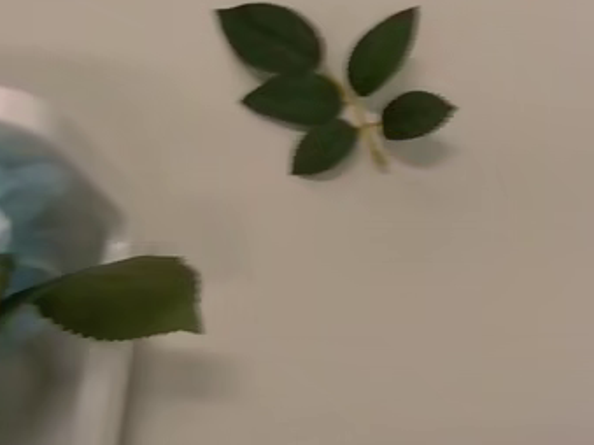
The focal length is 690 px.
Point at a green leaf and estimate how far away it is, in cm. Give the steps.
Location: (372, 62)
Edge pixels: (351, 82), (418, 15)
Apparent size = sqrt((418 - 351)^2 + (82 - 15)^2) = 95 px
Real size ≈ 6.1 cm
Distance = focal length * real size / apparent size = 690 * 6.1 / 95 = 44.3 cm
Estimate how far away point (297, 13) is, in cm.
42.5
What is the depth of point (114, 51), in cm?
40.8
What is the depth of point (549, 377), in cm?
37.8
